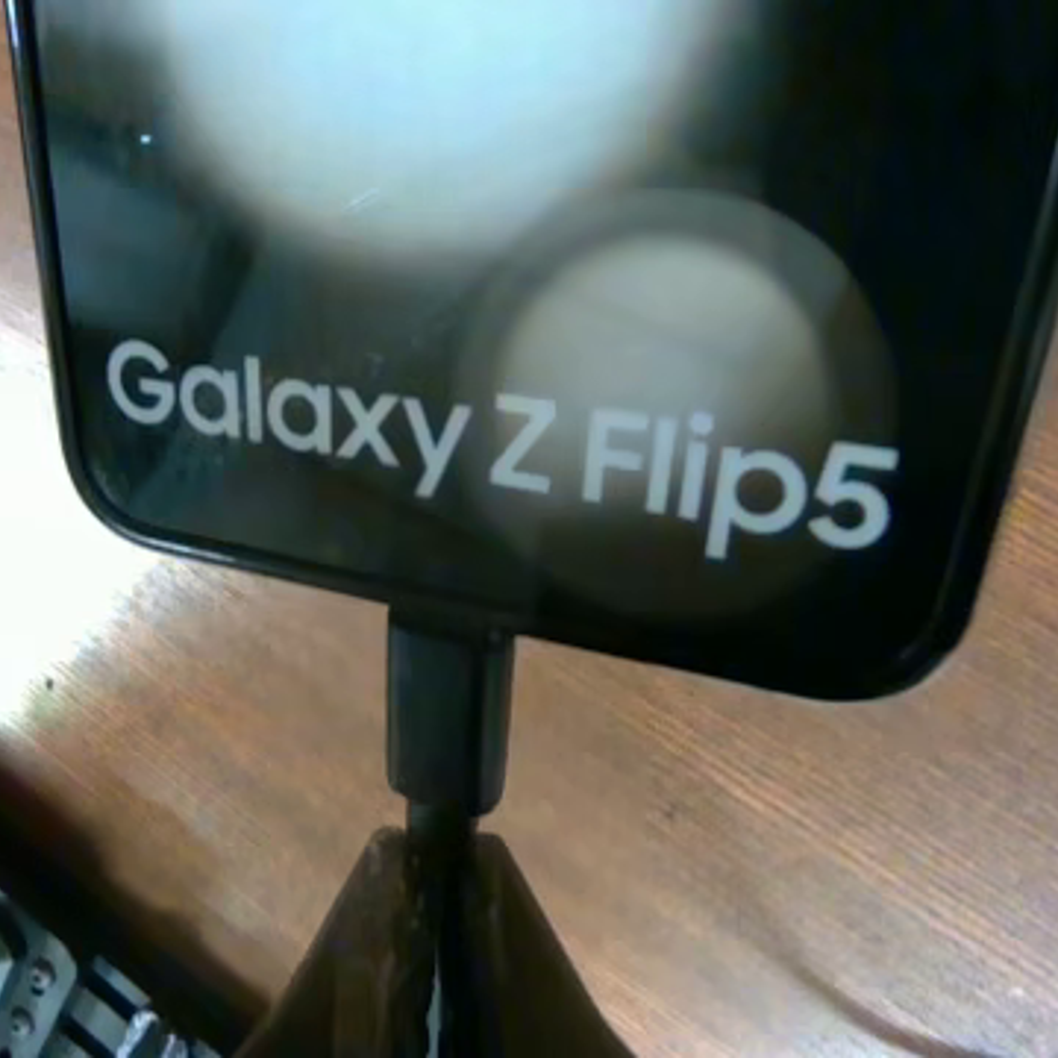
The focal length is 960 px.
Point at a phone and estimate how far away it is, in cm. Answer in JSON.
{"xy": [553, 289], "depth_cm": 6.0}
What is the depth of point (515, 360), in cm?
6.3
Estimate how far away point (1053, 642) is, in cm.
22.6
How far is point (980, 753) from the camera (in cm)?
23.2
